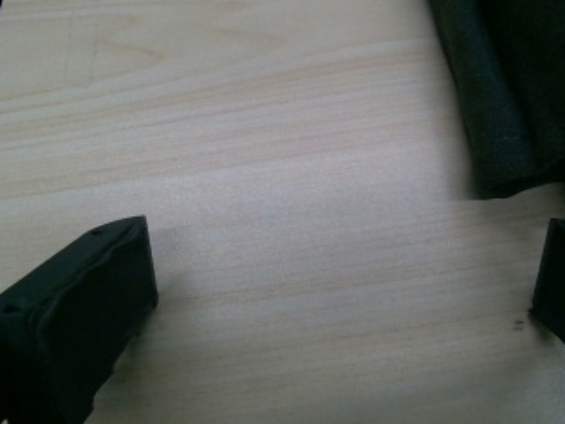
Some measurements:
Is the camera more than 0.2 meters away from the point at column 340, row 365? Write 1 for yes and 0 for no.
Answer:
0
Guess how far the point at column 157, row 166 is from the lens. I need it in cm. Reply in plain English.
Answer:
The range from the camera to the point at column 157, row 166 is 11.6 centimeters.
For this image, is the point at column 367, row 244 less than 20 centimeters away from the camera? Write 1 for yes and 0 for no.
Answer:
1
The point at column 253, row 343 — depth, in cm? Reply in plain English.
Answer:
The point at column 253, row 343 appears at a camera distance of 9.2 centimeters.
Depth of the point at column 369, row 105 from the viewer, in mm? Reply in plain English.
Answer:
The camera is separated from the point at column 369, row 105 by 123 millimeters.
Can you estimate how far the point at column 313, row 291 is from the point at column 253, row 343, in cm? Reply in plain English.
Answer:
Going straight from the point at column 253, row 343 to the point at column 313, row 291 covers 1.9 centimeters.
